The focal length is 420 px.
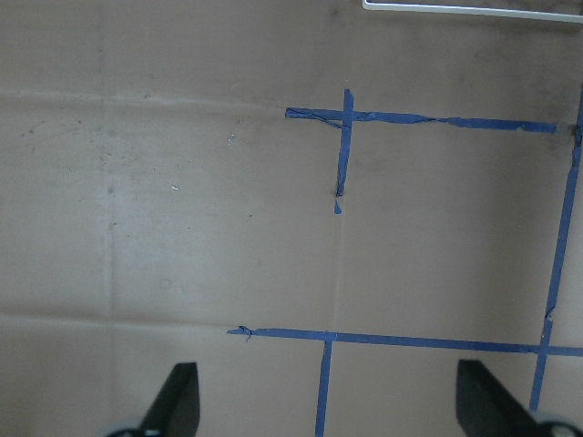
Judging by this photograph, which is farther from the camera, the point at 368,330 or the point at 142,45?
the point at 368,330

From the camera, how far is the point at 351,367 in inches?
18.93

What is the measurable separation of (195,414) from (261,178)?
326 mm

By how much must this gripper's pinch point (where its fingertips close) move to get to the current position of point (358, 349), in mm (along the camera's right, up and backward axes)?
(61, -90, -317)

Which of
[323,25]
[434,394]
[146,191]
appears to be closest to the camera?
[323,25]

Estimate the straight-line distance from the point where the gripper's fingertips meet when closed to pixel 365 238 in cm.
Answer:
30.6

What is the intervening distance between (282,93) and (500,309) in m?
0.33

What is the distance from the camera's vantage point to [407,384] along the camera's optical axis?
0.48 meters

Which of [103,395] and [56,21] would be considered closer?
[56,21]

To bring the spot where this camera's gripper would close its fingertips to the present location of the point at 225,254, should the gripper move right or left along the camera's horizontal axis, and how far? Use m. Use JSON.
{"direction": "left", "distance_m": 0.086}

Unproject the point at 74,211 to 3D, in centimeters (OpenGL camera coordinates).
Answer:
(-23.7, 0.7, -45.8)

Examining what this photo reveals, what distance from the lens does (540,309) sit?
18.35 inches

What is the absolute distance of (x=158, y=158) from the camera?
0.45m

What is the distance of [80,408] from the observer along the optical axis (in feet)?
1.63

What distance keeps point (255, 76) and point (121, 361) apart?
0.35m

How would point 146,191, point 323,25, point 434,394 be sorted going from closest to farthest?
point 323,25 < point 146,191 < point 434,394

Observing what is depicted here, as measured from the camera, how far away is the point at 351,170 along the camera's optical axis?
446 millimetres

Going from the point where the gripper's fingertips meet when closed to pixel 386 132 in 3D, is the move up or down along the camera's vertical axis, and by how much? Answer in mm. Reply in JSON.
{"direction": "up", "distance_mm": 147}

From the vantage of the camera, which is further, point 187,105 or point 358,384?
point 358,384

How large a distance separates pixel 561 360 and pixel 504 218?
0.18 m

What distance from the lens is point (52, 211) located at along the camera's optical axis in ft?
1.50

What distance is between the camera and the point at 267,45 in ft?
1.40

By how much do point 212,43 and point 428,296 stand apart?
1.152 feet

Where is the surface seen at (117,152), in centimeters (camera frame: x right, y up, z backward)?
(-18.6, 7.0, -44.7)

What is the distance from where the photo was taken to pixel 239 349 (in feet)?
1.57

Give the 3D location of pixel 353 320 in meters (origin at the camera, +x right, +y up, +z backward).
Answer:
(0.067, -0.113, -0.472)

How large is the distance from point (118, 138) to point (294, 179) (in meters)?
0.19
